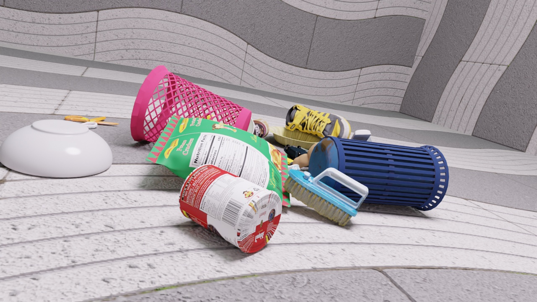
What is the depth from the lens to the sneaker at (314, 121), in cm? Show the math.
Edges: (286, 115), (351, 131)
True size across the line of sight ≈ 20.4 cm
Size in pixels = √((351 − 286)² + (131 − 115)²) = 67 px
Focal length ≈ 380 px
Depth = focal length × true size / size in pixels = 380 × 20.4 / 67 = 115.7 cm
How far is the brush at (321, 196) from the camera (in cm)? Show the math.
Edges: (289, 169), (357, 209)
True size across the line of sight ≈ 13.7 cm
Size in pixels = √((357 − 289)² + (209 − 169)²) = 79 px
Depth = focal length × true size / size in pixels = 380 × 13.7 / 79 = 65.9 cm
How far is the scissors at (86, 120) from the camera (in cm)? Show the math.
Edges: (64, 118), (118, 123)
True size across the line of sight ≈ 13.6 cm
Size in pixels = √((118 − 64)² + (123 − 118)²) = 54 px
Depth = focal length × true size / size in pixels = 380 × 13.6 / 54 = 95.7 cm
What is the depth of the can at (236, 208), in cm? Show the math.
Edges: (183, 184), (275, 230)
True size across the line of sight ≈ 14.2 cm
Size in pixels = √((275 − 183)² + (230 − 184)²) = 103 px
Depth = focal length × true size / size in pixels = 380 × 14.2 / 103 = 52.4 cm
